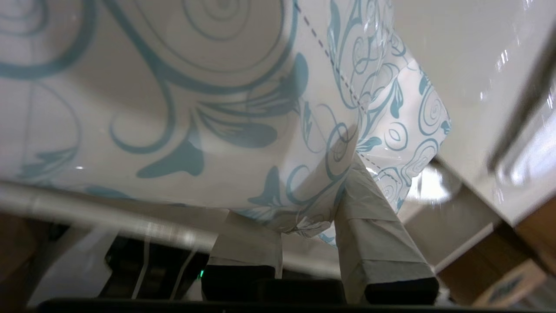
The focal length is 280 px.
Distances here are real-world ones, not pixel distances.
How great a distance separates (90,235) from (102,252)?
0.077 metres

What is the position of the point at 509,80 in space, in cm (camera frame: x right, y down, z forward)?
(27.9, -9.8, 34.6)

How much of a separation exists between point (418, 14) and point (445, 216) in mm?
678

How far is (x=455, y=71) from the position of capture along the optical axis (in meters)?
0.304

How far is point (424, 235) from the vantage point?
793 mm

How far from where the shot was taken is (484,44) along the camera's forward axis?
0.297 meters

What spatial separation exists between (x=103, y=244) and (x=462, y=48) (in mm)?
842

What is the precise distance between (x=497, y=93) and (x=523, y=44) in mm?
58

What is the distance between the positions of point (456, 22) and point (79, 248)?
0.868m

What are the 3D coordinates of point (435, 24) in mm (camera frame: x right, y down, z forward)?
(142, -125, 260)

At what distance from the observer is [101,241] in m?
0.713

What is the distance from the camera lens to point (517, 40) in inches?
12.26

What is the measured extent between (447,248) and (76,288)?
996 mm

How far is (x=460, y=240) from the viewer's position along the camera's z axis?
2.340 feet

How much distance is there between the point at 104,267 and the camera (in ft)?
2.506

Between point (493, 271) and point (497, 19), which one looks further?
point (493, 271)

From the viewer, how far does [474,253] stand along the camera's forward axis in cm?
94.1

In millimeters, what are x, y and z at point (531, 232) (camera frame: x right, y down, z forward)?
(468, 134, 528)

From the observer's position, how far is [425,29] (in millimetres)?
260
